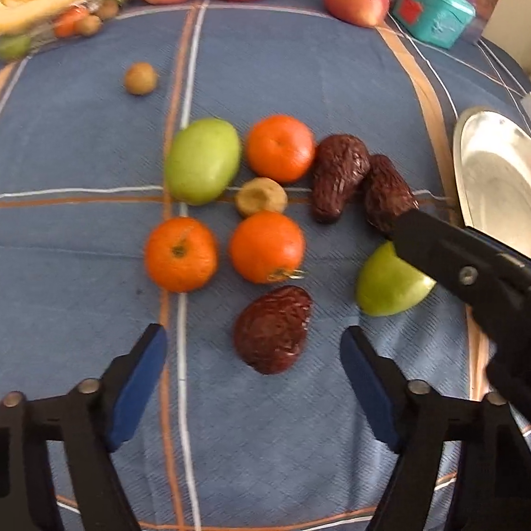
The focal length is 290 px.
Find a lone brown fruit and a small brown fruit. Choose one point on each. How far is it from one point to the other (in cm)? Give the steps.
Lone brown fruit: at (140, 79), depth ≈ 16.7 cm
Small brown fruit: at (260, 197), depth ≈ 14.6 cm
Offset across the image ≈ 12.5 cm
Depth offset = 16.7 - 14.6 = 2.1 cm
Straight-line distance = √(offset across the image² + depth offset²) = √(12.5² + 2.1²) = 12.7 cm
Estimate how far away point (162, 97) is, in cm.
18.1
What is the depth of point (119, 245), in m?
0.15
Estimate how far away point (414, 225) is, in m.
0.09
